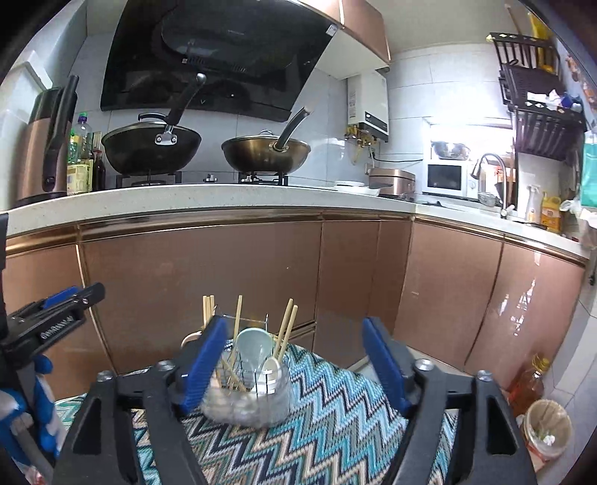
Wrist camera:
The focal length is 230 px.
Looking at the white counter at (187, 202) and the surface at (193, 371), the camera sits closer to the surface at (193, 371).
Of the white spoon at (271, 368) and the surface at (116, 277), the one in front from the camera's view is the white spoon at (271, 368).
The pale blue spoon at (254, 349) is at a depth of 29.5 cm.
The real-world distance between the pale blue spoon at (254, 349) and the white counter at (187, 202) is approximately 28.0 cm.
